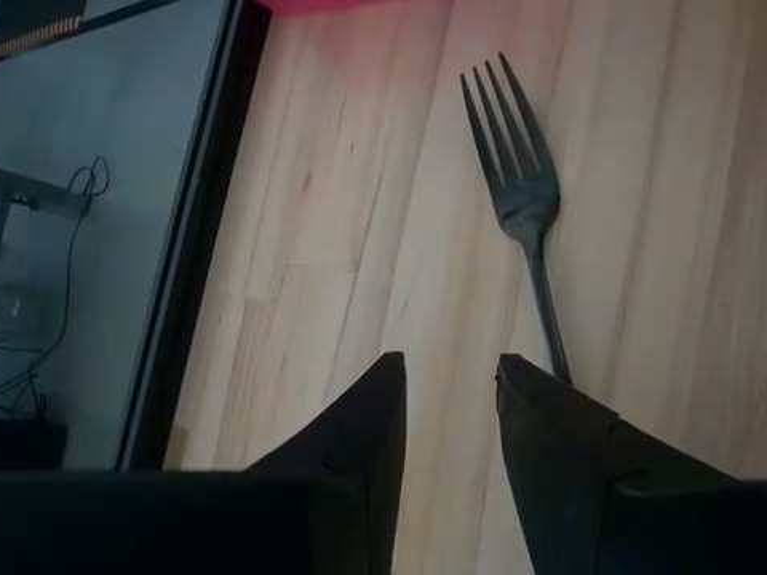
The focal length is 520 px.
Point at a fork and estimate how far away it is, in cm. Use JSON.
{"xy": [523, 181], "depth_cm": 19.1}
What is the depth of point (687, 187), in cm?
16.2
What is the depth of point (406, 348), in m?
0.210
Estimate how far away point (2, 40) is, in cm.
325.7
